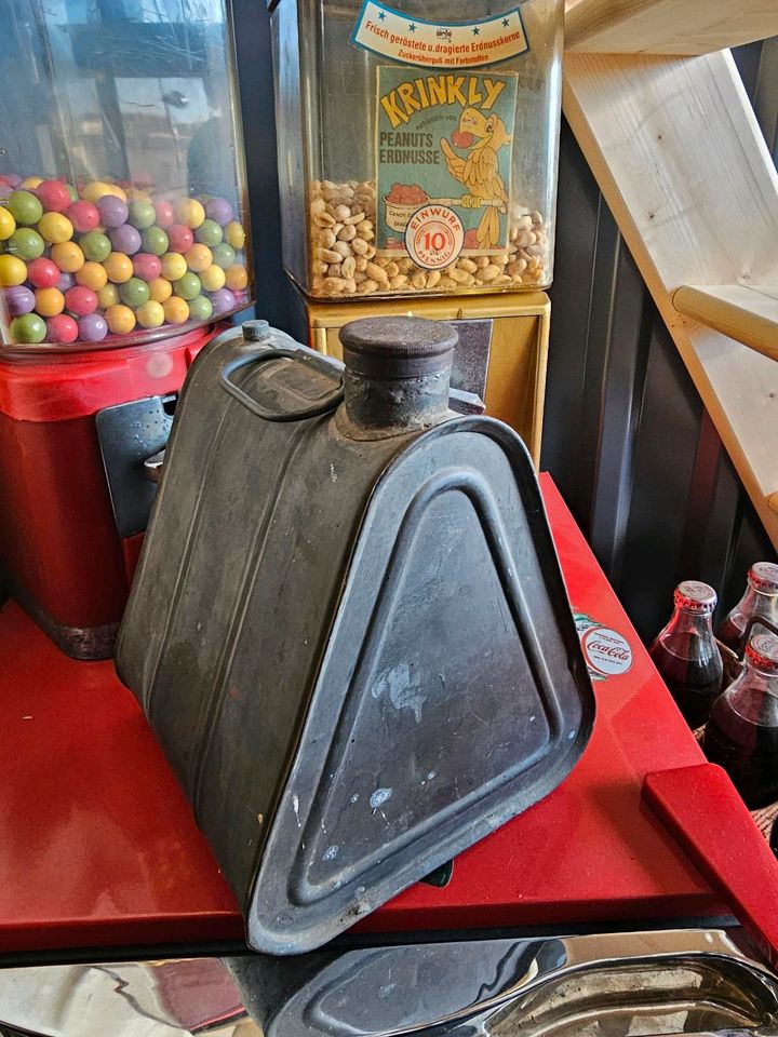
Prompt: Along the viewing direction, how far away is point [21, 625]?
Response: 36.8 in.

Prompt: Who's closer to the camera, point [451, 263] or the vintage metal oil can?
Response: The vintage metal oil can.

Prompt: closer one? the coca-cola bottle near [691, 651] / point [488, 543]
Response: Point [488, 543].

Prompt: Tell me how far into the scene the krinkly label near [443, 163] sits, measured from the camera.
Response: 34.4 in.

Prompt: Along the viewing direction, how far away is the yellow vending machine cabinet?
Response: 37.1 in.

